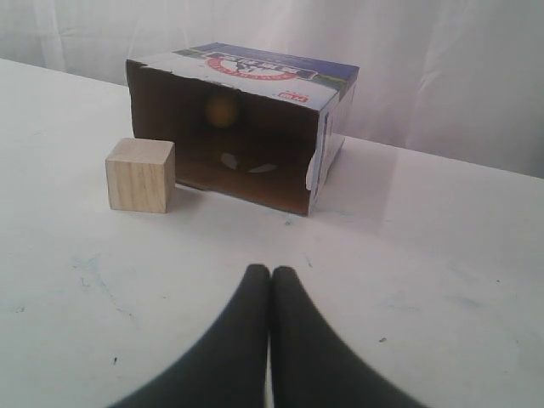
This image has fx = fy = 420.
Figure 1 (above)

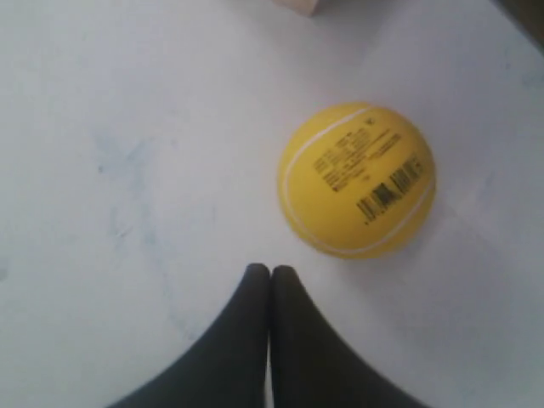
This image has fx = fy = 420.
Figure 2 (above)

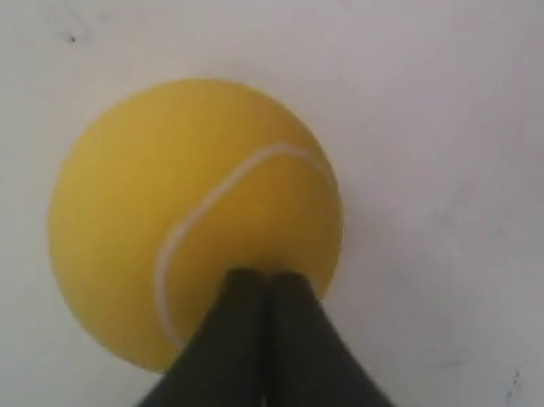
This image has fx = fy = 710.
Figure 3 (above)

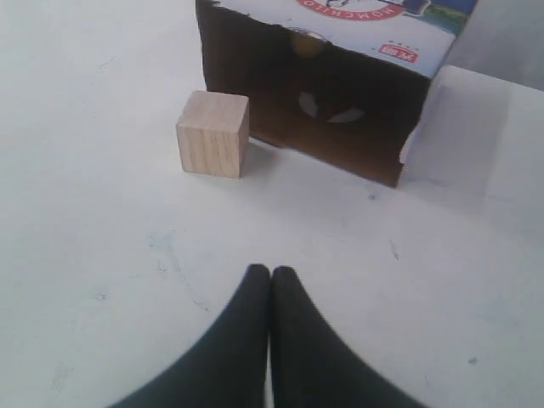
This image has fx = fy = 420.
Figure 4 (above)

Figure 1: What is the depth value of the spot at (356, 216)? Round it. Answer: Around 50cm
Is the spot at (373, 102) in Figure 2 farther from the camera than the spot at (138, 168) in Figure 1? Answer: No
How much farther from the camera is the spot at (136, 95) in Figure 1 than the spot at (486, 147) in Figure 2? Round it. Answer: 30cm
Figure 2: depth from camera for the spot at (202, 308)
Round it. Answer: Around 18cm
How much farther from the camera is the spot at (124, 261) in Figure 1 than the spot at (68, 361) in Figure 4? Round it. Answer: 9cm
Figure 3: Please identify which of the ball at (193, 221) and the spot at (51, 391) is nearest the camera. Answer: The ball at (193, 221)
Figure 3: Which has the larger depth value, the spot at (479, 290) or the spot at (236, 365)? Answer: The spot at (479, 290)
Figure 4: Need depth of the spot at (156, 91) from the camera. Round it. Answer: Around 53cm
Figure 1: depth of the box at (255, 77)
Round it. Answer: Around 49cm
